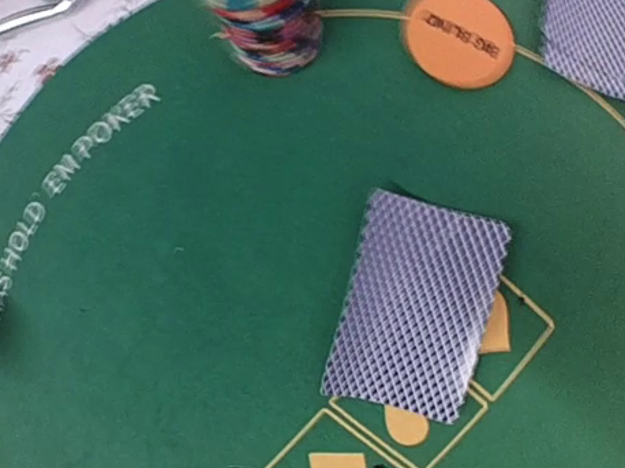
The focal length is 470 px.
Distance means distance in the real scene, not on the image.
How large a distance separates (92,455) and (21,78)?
20.2cm

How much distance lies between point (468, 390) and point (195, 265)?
128 mm

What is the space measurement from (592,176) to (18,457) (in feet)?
1.058

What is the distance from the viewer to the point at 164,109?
19.8 cm

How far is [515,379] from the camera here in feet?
0.591

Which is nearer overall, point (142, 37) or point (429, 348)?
point (429, 348)

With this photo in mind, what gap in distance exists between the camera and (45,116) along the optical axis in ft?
0.670

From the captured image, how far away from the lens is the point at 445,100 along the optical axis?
0.187 meters

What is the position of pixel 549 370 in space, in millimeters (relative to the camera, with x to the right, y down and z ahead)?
(103, 58, 179)

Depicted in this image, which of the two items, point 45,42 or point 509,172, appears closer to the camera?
point 509,172

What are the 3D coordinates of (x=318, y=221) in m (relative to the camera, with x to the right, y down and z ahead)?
(0.002, -0.005, 0.190)

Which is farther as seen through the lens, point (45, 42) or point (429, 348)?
point (45, 42)

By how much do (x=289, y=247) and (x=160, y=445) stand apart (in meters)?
0.110

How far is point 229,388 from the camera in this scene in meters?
0.190

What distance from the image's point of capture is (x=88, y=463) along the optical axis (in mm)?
195

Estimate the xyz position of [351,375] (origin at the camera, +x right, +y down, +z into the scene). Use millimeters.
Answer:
(16, 57, 181)

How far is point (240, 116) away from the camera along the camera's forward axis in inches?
7.65

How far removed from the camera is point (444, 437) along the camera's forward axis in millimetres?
182

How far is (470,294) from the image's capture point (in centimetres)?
17.6

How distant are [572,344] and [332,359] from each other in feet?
0.349

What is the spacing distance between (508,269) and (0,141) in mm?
257
